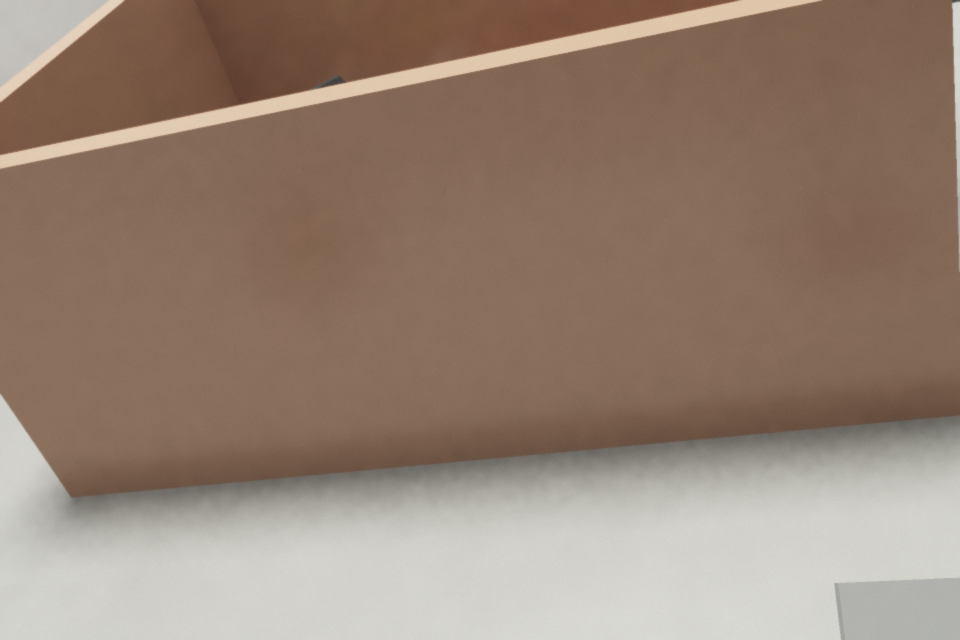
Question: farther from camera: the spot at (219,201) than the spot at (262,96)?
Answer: Nope

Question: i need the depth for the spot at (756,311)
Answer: 381 mm

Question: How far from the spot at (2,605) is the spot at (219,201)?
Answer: 213 mm

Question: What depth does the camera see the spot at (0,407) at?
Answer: 599 mm

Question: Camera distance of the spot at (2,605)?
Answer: 457 mm

